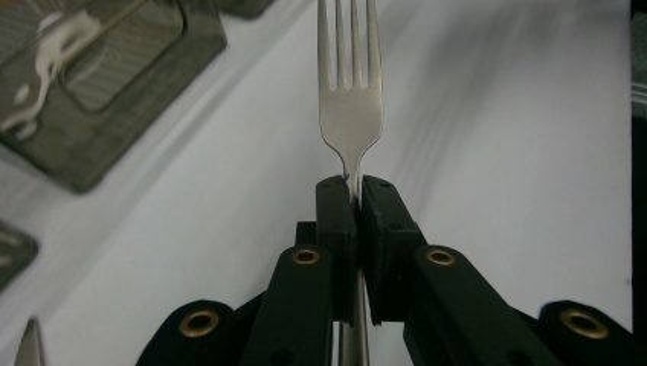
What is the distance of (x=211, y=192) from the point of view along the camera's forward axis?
0.18 meters

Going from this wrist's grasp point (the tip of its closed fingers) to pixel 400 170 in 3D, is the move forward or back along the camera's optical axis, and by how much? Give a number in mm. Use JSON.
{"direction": "forward", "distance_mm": 70}

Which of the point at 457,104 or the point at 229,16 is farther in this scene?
the point at 229,16

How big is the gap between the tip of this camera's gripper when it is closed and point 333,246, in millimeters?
37

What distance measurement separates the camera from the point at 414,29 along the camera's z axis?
247 millimetres

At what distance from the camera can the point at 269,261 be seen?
0.16 metres

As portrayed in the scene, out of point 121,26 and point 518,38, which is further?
point 518,38

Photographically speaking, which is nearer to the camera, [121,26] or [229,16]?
[121,26]

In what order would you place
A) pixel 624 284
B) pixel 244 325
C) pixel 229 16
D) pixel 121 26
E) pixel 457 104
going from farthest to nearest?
pixel 229 16 > pixel 457 104 > pixel 121 26 > pixel 624 284 > pixel 244 325

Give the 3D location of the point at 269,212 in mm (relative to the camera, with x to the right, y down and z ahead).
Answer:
(-29, 16, 175)

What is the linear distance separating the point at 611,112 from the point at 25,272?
33.3cm

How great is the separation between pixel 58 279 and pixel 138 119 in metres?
0.10

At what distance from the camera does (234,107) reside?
217mm

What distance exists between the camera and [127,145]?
0.20 meters

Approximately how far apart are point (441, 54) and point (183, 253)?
0.683 feet

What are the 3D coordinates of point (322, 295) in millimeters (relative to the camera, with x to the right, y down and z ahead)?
(0, 20, 59)

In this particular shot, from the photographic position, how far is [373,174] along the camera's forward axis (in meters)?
0.18

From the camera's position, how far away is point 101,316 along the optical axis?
0.501ft

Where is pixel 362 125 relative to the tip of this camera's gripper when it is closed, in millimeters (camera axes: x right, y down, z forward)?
(4, -27, 2)

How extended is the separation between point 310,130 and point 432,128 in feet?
0.24

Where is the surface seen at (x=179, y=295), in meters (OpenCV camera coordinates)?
(-0.068, 0.053, 0.155)

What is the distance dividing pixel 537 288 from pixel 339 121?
0.12 metres

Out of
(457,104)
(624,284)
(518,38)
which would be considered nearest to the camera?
(624,284)

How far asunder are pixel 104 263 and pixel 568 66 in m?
0.30

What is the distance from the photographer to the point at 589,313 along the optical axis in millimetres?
57

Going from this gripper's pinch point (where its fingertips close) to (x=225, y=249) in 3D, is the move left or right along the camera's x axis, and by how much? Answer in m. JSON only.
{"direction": "left", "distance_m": 0.059}

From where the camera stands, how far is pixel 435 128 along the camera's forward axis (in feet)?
0.64
